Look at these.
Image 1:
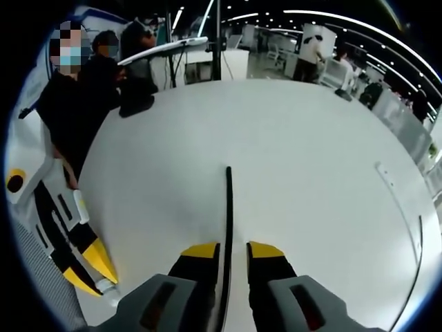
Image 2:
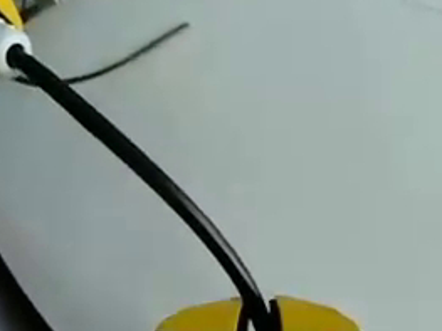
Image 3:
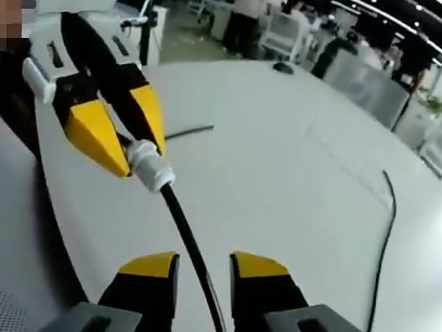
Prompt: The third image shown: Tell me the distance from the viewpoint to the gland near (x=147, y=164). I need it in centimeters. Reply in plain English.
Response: About 12.1cm from the camera.

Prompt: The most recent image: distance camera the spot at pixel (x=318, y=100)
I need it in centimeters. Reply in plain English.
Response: I'd say 80.3cm.

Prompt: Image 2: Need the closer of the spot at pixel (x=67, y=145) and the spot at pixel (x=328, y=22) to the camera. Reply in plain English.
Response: I'd say the spot at pixel (x=67, y=145).

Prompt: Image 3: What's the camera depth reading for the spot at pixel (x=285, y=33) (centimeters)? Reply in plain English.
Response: Close to 235.4cm.

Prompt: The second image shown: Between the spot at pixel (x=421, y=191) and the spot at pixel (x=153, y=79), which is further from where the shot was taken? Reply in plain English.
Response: It's the spot at pixel (x=153, y=79).

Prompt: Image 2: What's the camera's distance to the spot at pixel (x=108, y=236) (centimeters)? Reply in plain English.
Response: 25.0cm or so.

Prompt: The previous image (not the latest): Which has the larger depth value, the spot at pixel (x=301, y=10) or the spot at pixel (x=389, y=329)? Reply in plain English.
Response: The spot at pixel (x=301, y=10) is the more distant one.

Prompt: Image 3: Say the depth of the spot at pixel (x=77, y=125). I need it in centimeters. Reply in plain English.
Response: Around 10.3cm.

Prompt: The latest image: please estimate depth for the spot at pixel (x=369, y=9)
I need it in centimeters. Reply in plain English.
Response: The depth is 329.8cm.

